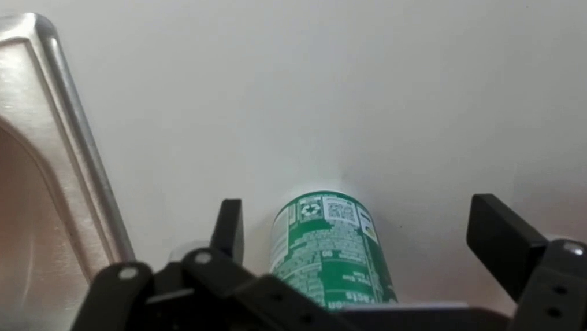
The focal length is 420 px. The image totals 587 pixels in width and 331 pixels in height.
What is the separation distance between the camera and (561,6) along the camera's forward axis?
0.189 metres

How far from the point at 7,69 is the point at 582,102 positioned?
0.894ft

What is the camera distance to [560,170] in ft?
0.740

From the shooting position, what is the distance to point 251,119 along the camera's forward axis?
21.0cm

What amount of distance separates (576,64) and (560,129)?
32 millimetres

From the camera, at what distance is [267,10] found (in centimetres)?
18.8

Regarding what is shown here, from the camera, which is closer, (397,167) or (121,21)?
(121,21)

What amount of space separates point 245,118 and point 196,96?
2.6cm

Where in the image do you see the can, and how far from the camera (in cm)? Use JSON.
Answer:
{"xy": [331, 245], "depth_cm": 18.4}

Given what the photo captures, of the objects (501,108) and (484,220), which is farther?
(501,108)

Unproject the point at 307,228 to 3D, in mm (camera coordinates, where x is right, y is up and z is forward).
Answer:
(6, -30, 198)

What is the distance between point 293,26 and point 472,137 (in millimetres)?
105

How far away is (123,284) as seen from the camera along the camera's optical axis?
102 millimetres

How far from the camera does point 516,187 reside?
230mm

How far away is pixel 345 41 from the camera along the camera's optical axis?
19.4 cm

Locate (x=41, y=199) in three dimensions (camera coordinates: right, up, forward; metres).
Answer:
(-0.212, -0.028, 0.348)

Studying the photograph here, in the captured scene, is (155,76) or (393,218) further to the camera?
(393,218)

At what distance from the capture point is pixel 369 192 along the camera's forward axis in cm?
23.0
